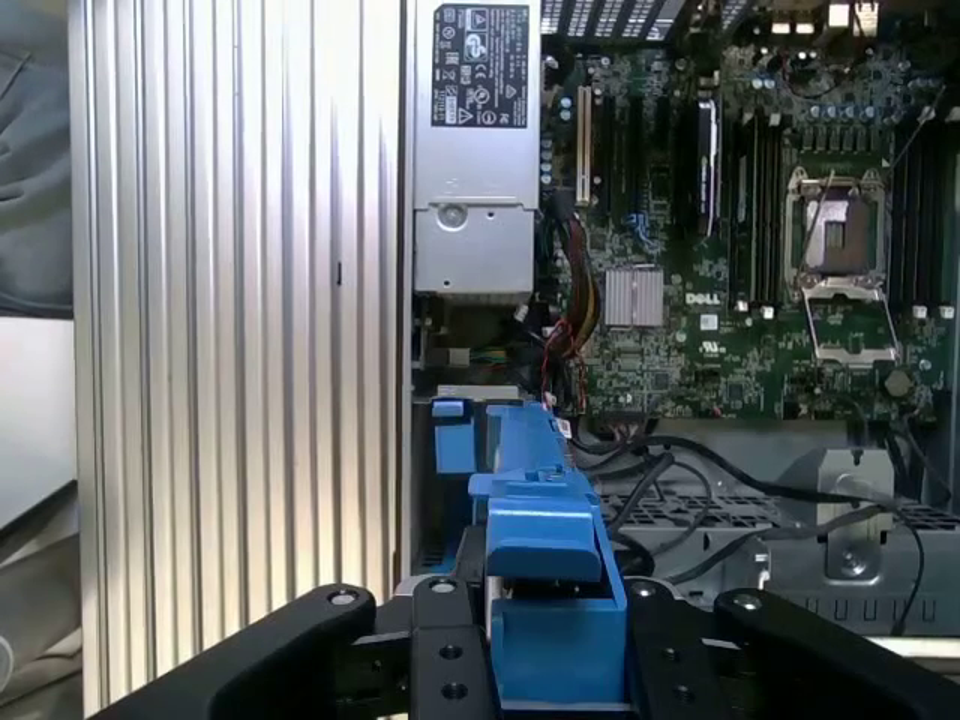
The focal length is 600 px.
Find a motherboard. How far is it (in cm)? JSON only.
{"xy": [771, 248], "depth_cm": 44.2}
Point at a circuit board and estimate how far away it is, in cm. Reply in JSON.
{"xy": [725, 351], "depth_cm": 45.6}
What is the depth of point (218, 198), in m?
0.475
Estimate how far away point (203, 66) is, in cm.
47.2
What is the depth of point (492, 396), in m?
0.324
